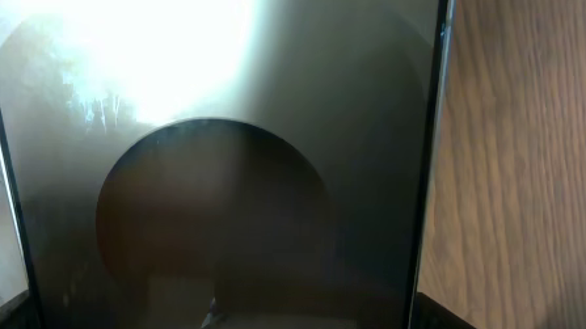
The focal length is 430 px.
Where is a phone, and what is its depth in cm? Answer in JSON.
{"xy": [214, 66], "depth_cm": 6.7}
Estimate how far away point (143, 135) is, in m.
0.071
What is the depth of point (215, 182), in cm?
7.3
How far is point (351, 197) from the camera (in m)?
0.074
